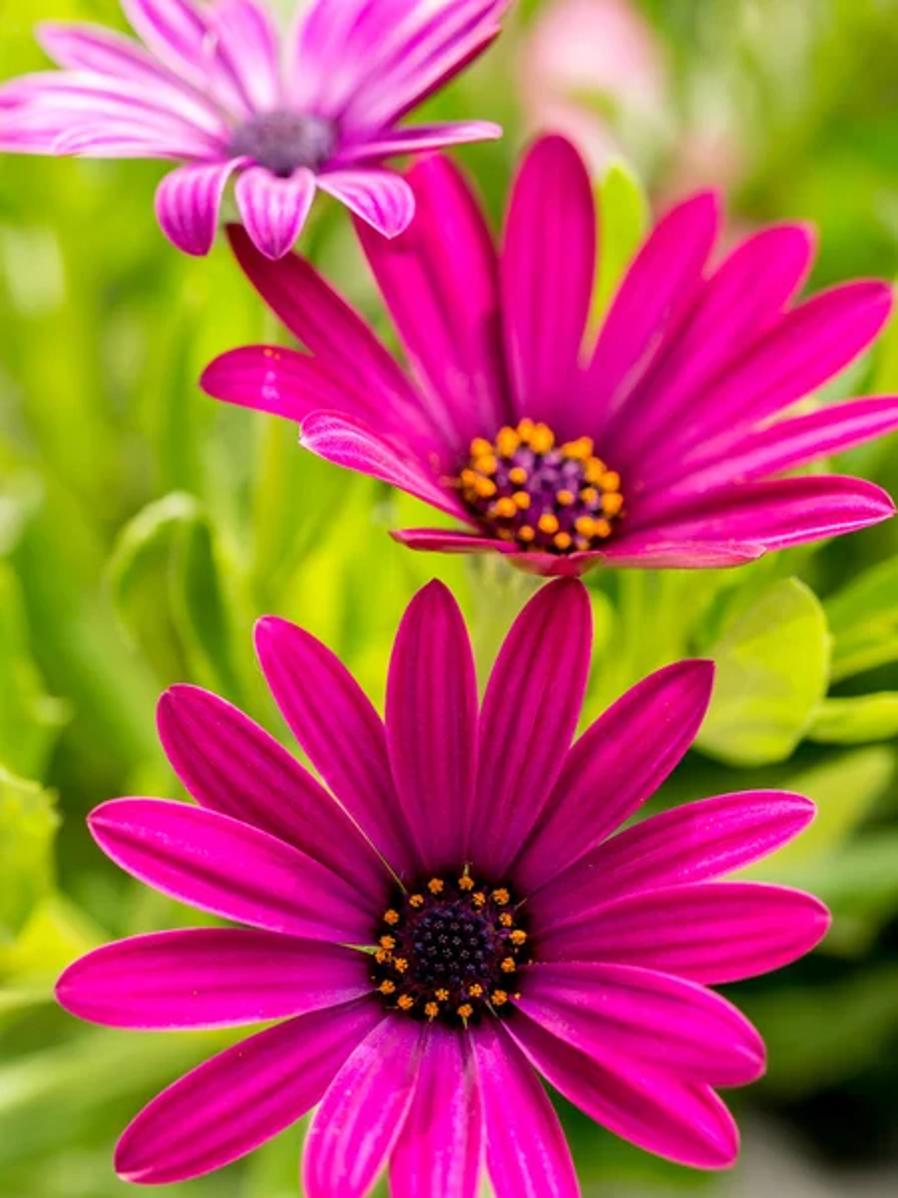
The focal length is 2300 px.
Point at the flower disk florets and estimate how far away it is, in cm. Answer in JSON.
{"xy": [541, 490], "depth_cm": 20.4}
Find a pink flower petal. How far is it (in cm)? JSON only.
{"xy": [208, 981], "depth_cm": 16.8}
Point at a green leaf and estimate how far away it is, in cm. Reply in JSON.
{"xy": [767, 677], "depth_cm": 19.3}
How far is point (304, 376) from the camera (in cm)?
18.2
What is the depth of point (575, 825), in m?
0.180
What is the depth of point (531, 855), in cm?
18.4
